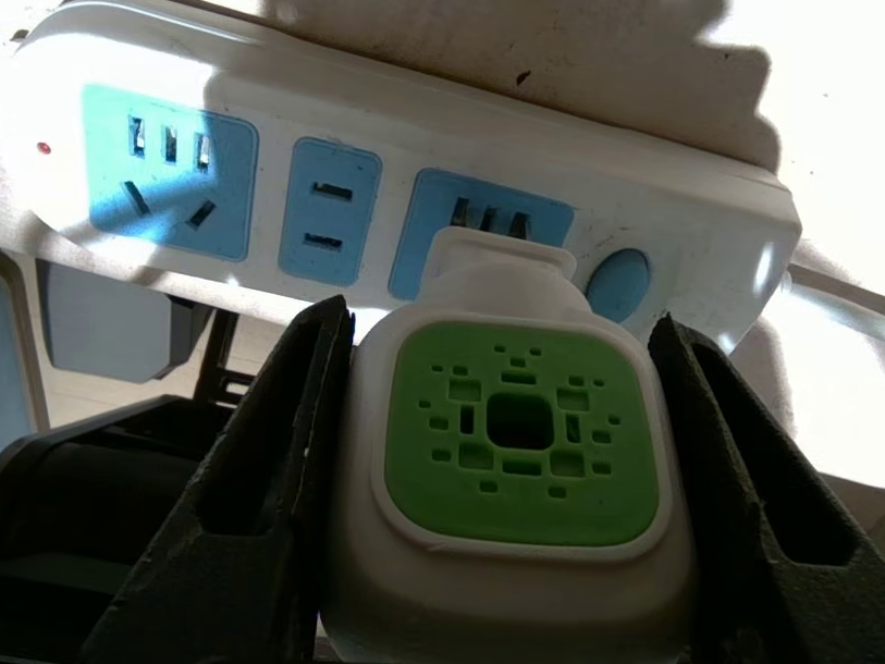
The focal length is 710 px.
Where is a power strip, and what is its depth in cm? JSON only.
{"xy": [248, 159], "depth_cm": 14.7}
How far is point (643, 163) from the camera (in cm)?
15.4
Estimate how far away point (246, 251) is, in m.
0.161
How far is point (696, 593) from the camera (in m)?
0.080
